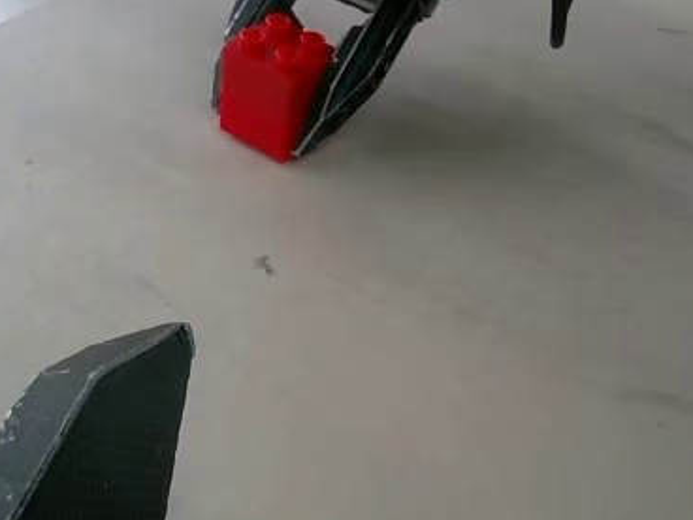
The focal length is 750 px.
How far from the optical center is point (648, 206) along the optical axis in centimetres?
28.5

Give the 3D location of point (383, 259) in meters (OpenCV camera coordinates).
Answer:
(0.012, 0.000, 0.245)

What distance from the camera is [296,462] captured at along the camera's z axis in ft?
0.616

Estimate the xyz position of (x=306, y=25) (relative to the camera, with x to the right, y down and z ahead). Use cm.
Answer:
(-1.8, -10.7, 34.7)

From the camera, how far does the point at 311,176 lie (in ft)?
0.887

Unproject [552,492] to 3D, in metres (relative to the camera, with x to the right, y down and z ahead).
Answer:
(0.054, 0.061, 0.190)

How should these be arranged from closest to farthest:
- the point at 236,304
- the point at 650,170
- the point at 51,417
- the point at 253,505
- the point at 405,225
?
the point at 51,417, the point at 253,505, the point at 236,304, the point at 405,225, the point at 650,170

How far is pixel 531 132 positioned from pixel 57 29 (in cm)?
20.1

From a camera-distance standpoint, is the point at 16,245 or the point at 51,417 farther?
the point at 16,245

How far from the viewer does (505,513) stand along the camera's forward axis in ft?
0.605

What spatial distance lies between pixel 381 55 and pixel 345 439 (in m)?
0.149

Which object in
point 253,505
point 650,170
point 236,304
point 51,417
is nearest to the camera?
point 51,417

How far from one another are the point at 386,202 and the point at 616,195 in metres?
0.094

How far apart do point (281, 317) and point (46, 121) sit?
0.397ft

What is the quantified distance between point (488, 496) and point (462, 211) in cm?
11.2

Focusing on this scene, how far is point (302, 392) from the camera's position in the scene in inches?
8.00

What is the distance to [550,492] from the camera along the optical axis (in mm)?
190

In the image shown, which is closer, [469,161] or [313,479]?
[313,479]

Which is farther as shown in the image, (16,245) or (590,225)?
(590,225)

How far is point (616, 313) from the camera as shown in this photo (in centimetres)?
24.1

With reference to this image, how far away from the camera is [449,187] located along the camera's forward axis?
0.275m

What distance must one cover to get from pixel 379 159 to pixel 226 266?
8.0cm

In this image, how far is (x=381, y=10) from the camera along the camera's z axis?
0.278 meters
